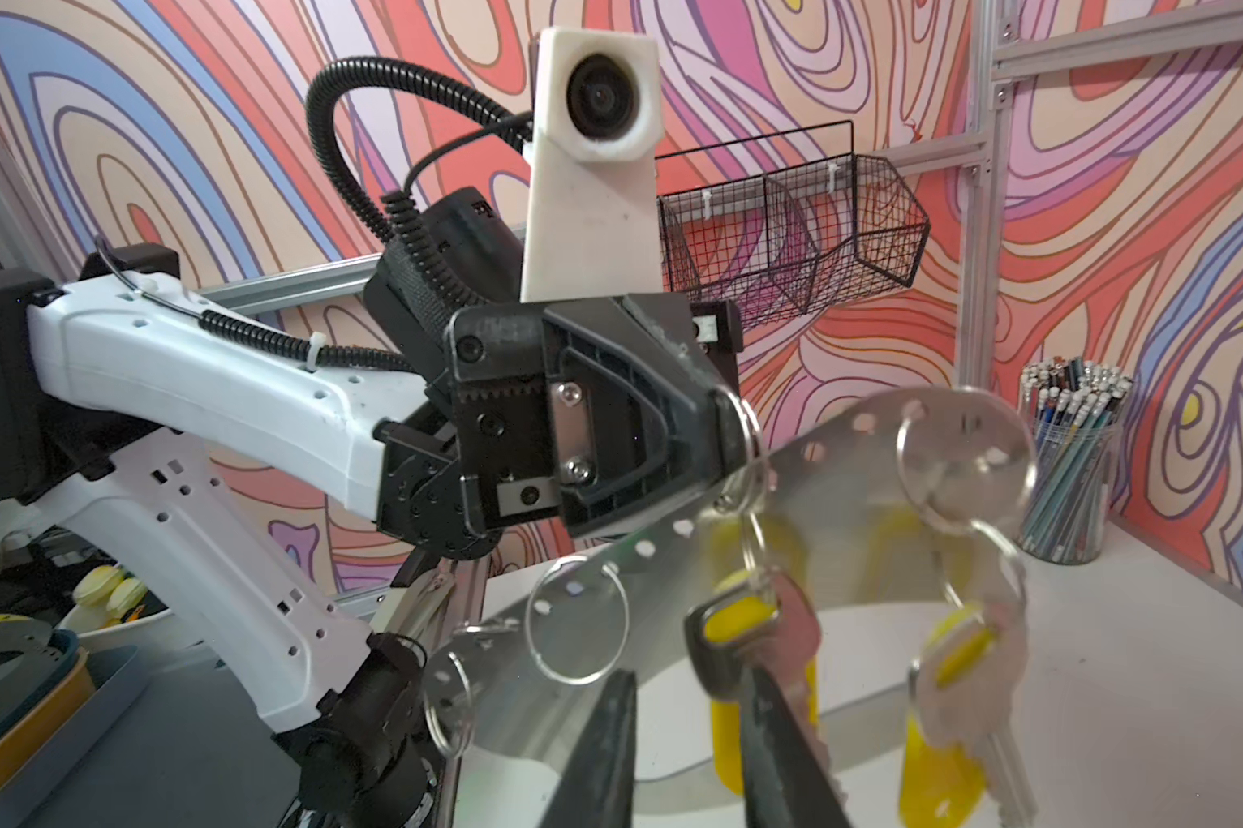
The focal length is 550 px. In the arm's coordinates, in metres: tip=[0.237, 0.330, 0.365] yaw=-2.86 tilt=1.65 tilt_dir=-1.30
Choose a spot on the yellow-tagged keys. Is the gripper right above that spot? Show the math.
Yellow-tagged keys: pixel (793, 627)
Spot straight below the gripper: (673, 699)
Gap right in the picture ≈ 0.022 m
Gap up in the picture ≈ 0.004 m
Picture right, in the arm's axes = (cos(yaw), sin(yaw)) = (cos(-2.86), sin(-2.86)) = (-0.961, -0.278)
Picture up, in the arm's axes = (-sin(yaw), cos(yaw)) = (0.278, -0.961)
Move = gap right × picture right + gap up × picture up = 0.022 × (-0.961, -0.278) + 0.004 × (0.278, -0.961) = (-0.020, -0.010) m
Goal = tip + move = (0.237, 0.330) + (-0.020, -0.010) = (0.217, 0.320) m
Length of the move = √((-0.020)² + (-0.010)²) = 0.022 m
Lined up (within 0.02 m)? 0.022 ≥ 0.02, so no
